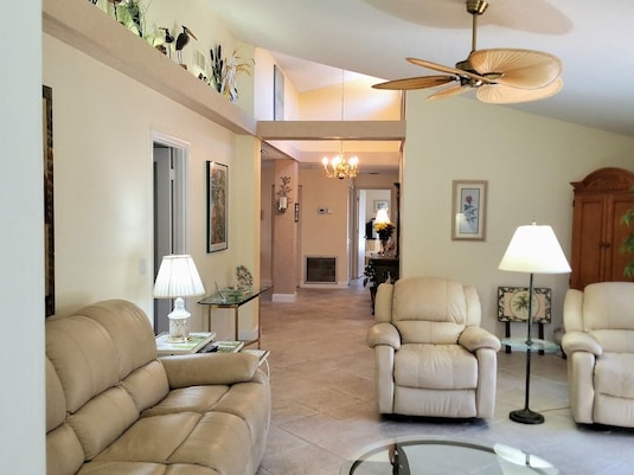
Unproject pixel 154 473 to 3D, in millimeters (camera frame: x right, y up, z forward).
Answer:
(-640, -932, 2130)

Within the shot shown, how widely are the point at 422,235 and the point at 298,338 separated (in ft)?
6.47

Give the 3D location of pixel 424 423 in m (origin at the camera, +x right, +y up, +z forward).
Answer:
(0.79, -1.36, 3.88)

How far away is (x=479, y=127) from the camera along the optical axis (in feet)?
19.5

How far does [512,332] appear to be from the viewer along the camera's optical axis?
5.98m

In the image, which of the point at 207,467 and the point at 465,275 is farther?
the point at 465,275

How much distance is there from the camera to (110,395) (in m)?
2.60

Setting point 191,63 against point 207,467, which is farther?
point 191,63

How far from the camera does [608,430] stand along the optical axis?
12.0 feet

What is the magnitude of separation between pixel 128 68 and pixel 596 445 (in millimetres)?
3903

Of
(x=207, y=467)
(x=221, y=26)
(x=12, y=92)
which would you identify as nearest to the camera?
(x=12, y=92)

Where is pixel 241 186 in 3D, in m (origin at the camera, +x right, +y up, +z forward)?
(-0.88, 0.59, 6.29)

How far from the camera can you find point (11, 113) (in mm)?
685

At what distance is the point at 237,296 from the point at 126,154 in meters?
1.90

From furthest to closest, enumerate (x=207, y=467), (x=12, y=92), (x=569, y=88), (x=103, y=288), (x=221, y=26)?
(x=221, y=26) → (x=569, y=88) → (x=103, y=288) → (x=207, y=467) → (x=12, y=92)

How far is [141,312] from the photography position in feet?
10.6

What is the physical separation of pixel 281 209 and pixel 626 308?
6098 mm

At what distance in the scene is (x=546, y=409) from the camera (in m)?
4.09

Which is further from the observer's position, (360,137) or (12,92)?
(360,137)

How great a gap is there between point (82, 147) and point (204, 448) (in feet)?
6.19

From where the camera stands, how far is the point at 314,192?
11052 mm

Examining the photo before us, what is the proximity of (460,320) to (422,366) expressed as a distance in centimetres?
78

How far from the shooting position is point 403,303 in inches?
174
